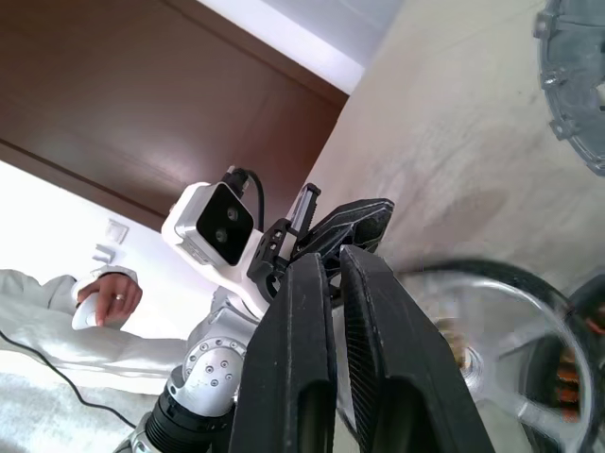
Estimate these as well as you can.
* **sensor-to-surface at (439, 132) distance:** 347 mm
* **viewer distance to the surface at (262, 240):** 237 mm
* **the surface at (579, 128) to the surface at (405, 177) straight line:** 261 mm
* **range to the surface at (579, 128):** 114 mm
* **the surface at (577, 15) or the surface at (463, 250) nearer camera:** the surface at (577, 15)
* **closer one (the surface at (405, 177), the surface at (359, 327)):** the surface at (359, 327)
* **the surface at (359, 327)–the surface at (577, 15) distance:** 106 mm
